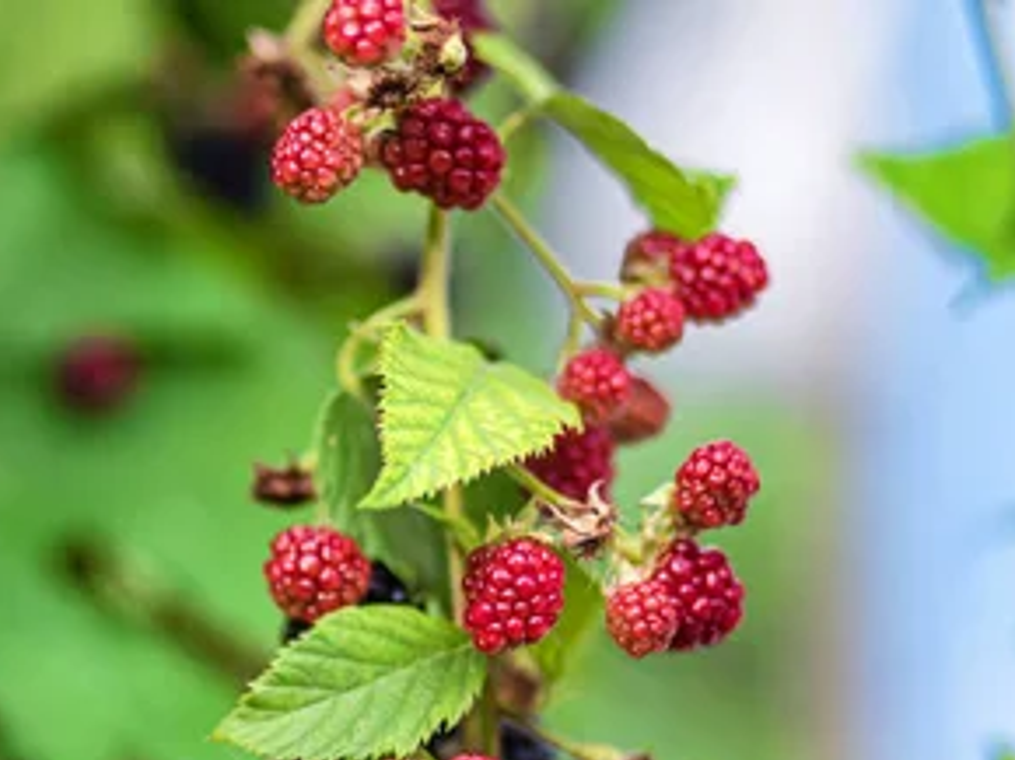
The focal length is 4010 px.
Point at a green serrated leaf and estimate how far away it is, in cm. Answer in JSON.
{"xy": [358, 688], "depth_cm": 47.5}
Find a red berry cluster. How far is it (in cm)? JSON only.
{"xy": [509, 600], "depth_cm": 47.6}
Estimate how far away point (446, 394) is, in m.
0.479
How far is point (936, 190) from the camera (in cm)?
62.5
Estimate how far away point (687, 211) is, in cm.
51.4
